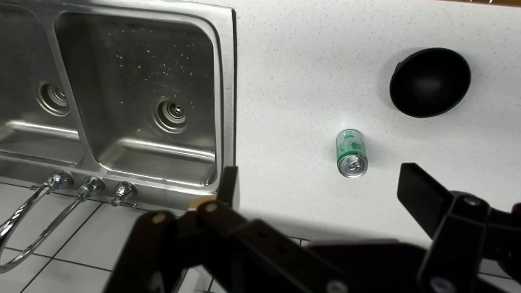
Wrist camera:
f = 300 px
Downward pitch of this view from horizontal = 56°
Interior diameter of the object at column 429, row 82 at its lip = 11.4 cm
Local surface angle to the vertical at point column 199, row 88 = 85°
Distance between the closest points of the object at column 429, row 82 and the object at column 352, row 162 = 8.9 cm
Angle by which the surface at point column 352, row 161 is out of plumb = 85°
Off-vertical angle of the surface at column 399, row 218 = 90°
